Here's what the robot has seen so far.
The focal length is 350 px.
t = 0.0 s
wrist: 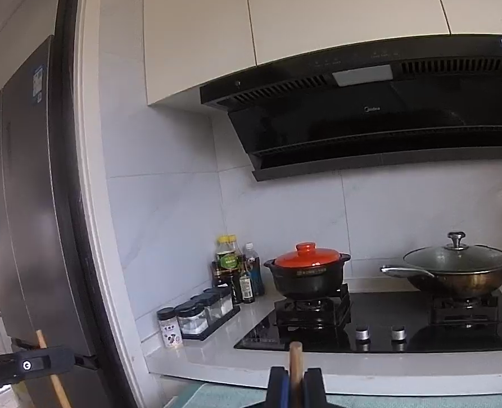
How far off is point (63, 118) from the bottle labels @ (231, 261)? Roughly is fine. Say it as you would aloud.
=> Seventy-seven centimetres
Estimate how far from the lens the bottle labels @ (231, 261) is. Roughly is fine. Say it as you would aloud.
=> One hundred twenty-four centimetres
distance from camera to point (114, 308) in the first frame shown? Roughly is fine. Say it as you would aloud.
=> Eighty-three centimetres
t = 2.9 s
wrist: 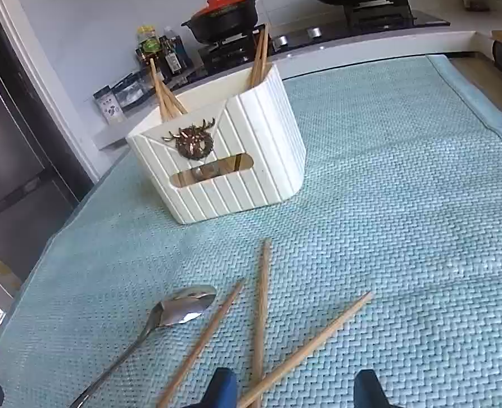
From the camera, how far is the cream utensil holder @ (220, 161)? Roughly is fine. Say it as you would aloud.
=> Thirty-five centimetres
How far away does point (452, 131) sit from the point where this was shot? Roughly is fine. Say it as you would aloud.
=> Thirty-seven centimetres
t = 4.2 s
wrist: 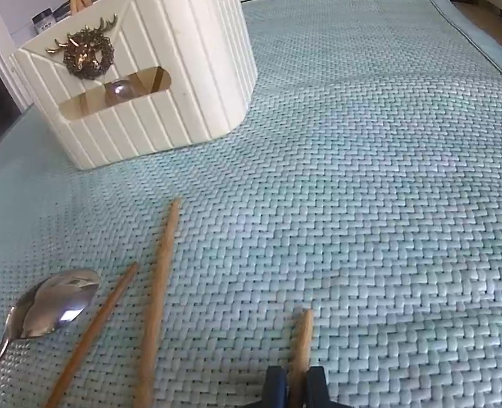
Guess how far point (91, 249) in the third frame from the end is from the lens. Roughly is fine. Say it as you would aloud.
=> Eighty-three centimetres
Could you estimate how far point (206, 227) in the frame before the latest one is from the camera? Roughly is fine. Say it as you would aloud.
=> Thirty-nine centimetres
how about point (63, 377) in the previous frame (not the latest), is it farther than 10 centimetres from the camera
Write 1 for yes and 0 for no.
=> 1
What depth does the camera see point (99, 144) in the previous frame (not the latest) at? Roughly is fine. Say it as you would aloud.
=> Ninety-eight centimetres
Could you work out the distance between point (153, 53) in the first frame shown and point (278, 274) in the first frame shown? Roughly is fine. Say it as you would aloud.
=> Eighty-two centimetres
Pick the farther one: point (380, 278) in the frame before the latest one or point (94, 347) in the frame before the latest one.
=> Point (94, 347) in the frame before the latest one
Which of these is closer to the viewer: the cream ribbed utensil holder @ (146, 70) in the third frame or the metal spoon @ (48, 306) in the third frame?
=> The metal spoon
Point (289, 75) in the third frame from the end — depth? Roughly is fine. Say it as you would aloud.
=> Eighty-six centimetres
